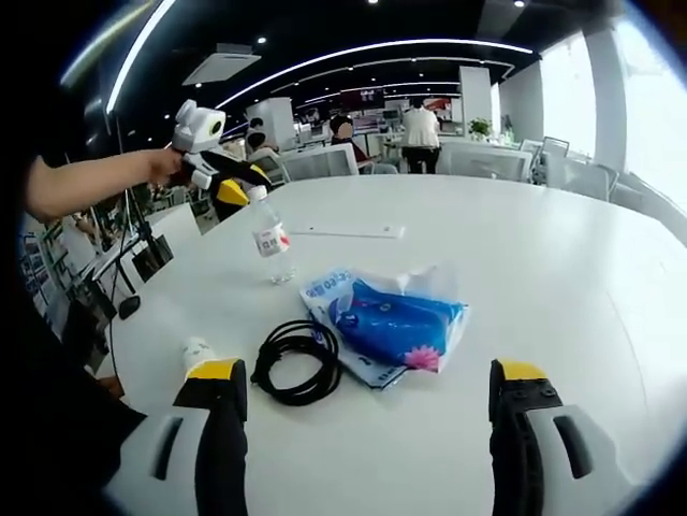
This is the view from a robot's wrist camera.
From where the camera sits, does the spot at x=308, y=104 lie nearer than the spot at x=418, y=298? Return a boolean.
false
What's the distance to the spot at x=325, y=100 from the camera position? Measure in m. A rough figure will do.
4.4 metres
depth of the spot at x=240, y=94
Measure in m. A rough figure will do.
3.6 metres
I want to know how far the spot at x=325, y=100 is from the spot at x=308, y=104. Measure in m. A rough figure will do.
0.5 metres
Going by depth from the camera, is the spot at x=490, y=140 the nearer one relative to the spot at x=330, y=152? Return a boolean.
false
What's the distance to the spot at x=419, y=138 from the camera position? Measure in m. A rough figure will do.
2.4 metres
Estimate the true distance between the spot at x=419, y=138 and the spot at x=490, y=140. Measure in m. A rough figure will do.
1.3 metres
